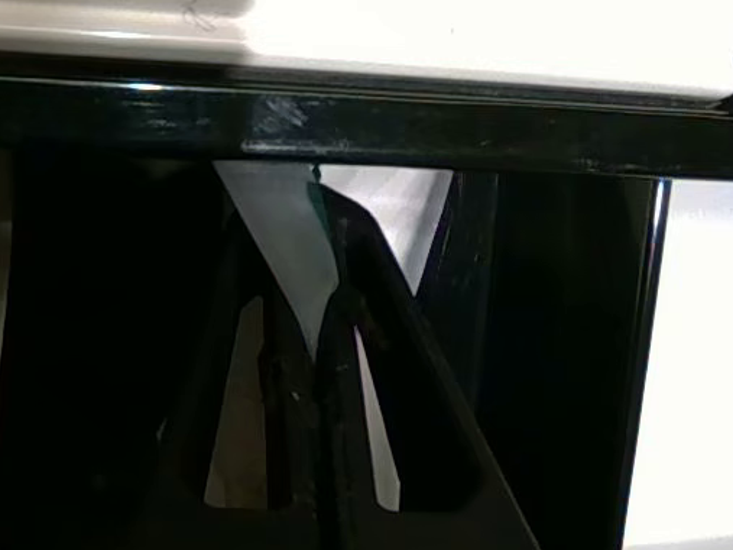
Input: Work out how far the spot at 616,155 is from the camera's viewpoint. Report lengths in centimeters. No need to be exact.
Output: I'd say 11cm.
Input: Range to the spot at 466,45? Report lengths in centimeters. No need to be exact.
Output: Roughly 10cm.
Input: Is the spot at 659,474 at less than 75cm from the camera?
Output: Yes
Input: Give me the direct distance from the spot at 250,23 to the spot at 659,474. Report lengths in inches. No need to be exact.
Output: 12in or so.
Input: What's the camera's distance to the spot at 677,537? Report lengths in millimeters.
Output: It's roughly 348mm from the lens.
